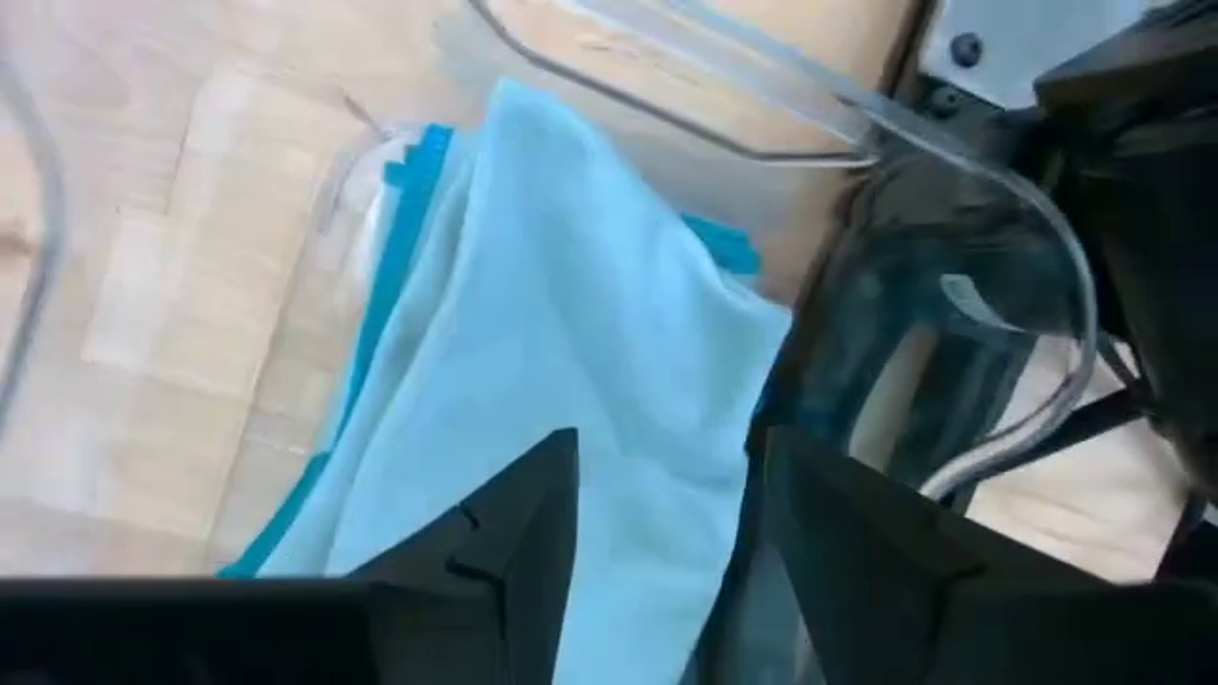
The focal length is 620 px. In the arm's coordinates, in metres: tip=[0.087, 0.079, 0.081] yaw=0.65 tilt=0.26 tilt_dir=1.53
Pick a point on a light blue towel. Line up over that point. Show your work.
Light blue towel: at (568, 322)
Where the gripper would land: (607, 371)
Offset right in the picture ≈ -0.011 m
Offset up in the picture ≈ 0.013 m
Picture right, in the arm's axes = (cos(yaw), sin(yaw)) = (cos(0.65), sin(0.65)) = (0.796, 0.605)
Picture up, in the arm's axes = (-sin(yaw), cos(yaw)) = (-0.605, 0.796)
Move = offset right × picture right + offset up × picture up = -0.011 × (0.796, 0.605) + 0.013 × (-0.605, 0.796) = (-0.017, 0.004) m
Target = tip + move = (0.087, 0.079) + (-0.017, 0.004) = (0.070, 0.083) m
Length of the move = √((-0.017)² + 0.004²) = 0.017 m
Lined up before moving (within 0.02 m)? 0.017 < 0.02, so yes
